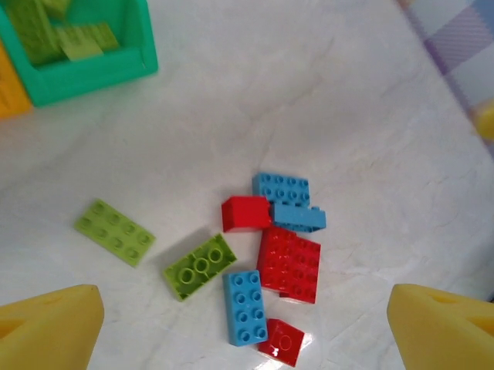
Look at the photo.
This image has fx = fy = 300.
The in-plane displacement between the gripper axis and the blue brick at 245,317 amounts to 0.002 metres to the right and 0.156 metres down.
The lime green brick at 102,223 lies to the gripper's left.
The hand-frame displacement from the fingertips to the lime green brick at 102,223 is 0.123 metres to the left, 0.073 metres down and 0.154 metres forward.
